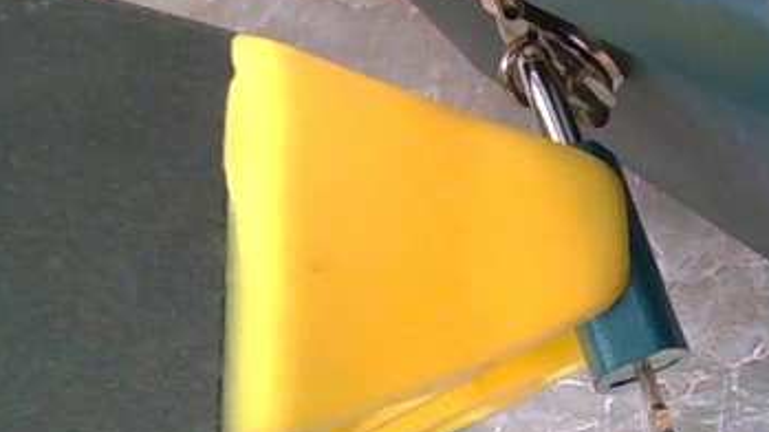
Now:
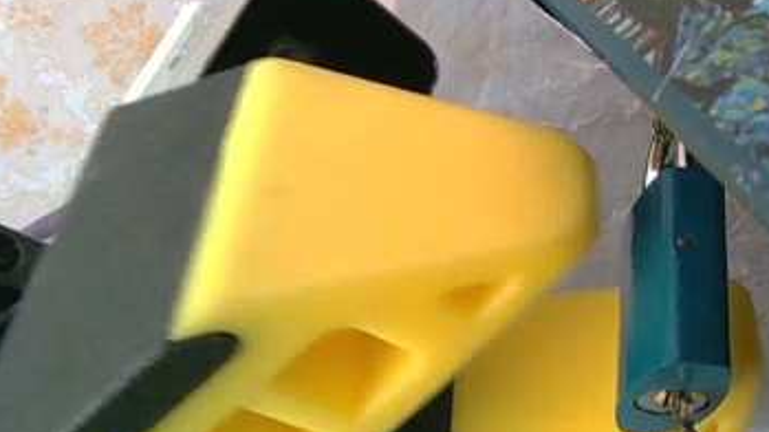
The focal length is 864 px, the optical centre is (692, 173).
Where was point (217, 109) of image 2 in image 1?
moved
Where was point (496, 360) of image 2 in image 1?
hidden
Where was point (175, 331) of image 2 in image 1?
moved
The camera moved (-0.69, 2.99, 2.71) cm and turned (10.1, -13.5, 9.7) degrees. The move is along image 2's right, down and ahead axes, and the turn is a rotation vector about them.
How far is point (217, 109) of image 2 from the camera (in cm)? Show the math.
In image 1: it moved, so can't triangulate
Depth ≈ 9.0 cm
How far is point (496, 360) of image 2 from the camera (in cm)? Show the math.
In image 1: hidden, so can't triangulate
Depth ≈ 14.0 cm
